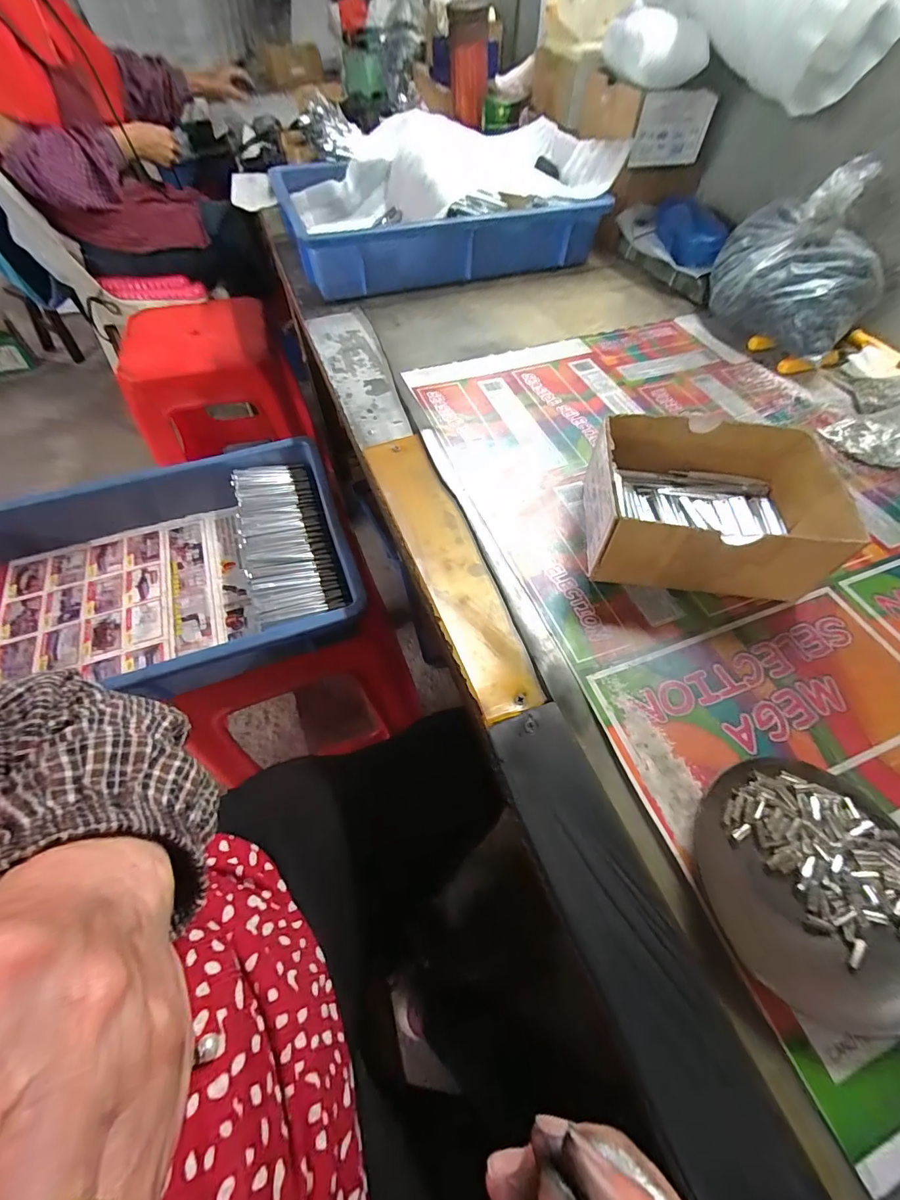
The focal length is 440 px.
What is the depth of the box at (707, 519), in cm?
34.0
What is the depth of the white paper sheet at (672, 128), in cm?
58.5
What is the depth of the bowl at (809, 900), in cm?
23.0
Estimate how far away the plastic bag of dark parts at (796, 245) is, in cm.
49.5
